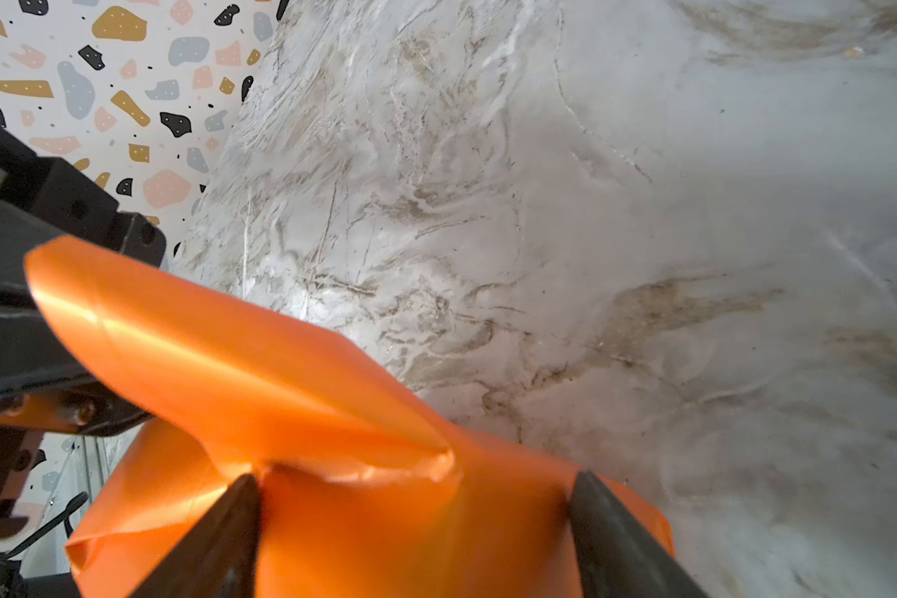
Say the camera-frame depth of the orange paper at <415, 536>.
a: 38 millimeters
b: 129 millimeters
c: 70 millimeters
c

